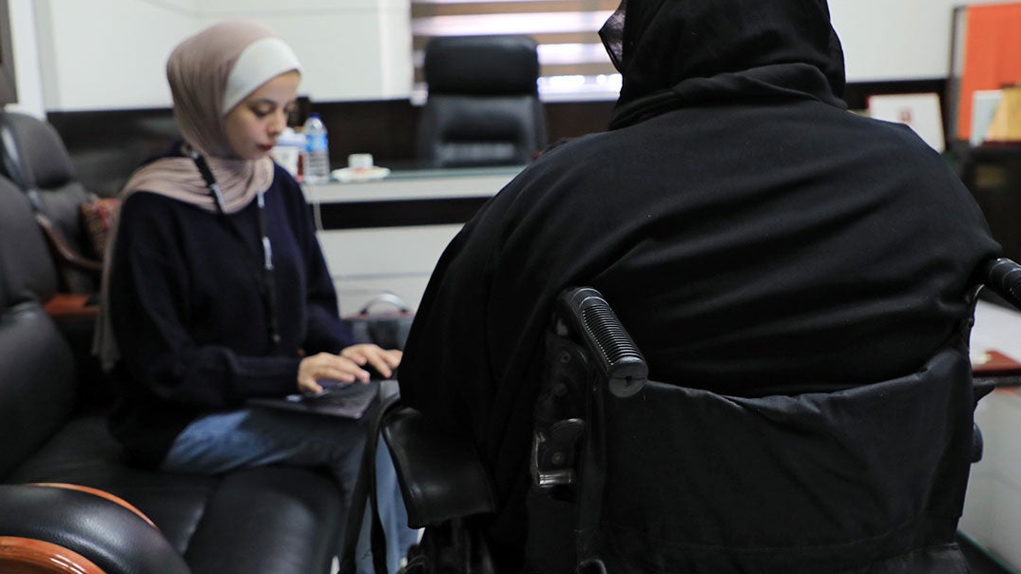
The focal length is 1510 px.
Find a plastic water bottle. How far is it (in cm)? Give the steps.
Location: (316, 150)
Edges: (313, 114), (317, 181)
Size in the image = √((317 - 313)² + (181 - 114)²) = 67 px
Real size ≈ 21.7 cm
Depth = focal length · real size / size in the image = 1510 · 21.7 / 67 = 489.1 cm
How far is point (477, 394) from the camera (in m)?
1.926
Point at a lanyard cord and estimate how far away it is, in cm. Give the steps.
Location: (265, 241)
Edges: (187, 143), (279, 342)
Size in the image = √((279 - 187)² + (342 - 143)²) = 219 px
Real size ≈ 39.9 cm
Depth = focal length · real size / size in the image = 1510 · 39.9 / 219 = 275.1 cm
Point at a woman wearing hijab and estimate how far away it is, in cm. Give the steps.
Location: (231, 286)
Edges: (203, 30), (363, 573)
Size in the image = √((363 - 203)² + (573 - 30)²) = 566 px
Real size ≈ 100.8 cm
Depth = focal length · real size / size in the image = 1510 · 100.8 / 566 = 268.9 cm
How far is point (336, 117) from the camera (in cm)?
593.7
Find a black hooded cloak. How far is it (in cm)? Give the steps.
Location: (705, 212)
Edges: (441, 422), (842, 89)
Size in the image = √((842 - 441)² + (422 - 89)²) = 521 px
Real size ≈ 62.9 cm
Depth = focal length · real size / size in the image = 1510 · 62.9 / 521 = 182.3 cm
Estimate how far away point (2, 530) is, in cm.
192.4
